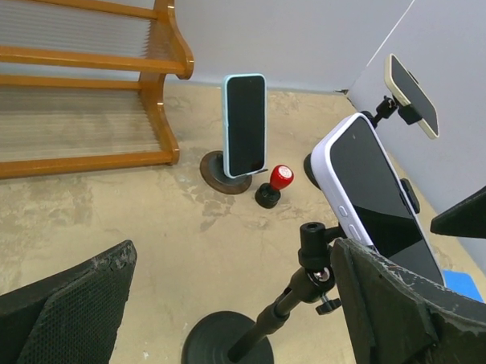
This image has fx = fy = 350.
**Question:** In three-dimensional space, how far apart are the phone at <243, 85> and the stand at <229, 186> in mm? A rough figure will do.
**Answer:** 167 millimeters

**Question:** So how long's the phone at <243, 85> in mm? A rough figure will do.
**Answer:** 147 millimeters

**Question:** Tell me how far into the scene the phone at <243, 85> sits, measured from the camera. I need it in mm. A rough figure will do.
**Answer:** 487 millimeters

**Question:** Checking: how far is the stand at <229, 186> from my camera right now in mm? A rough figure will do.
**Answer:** 572 millimeters

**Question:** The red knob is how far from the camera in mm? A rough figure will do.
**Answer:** 540 millimeters

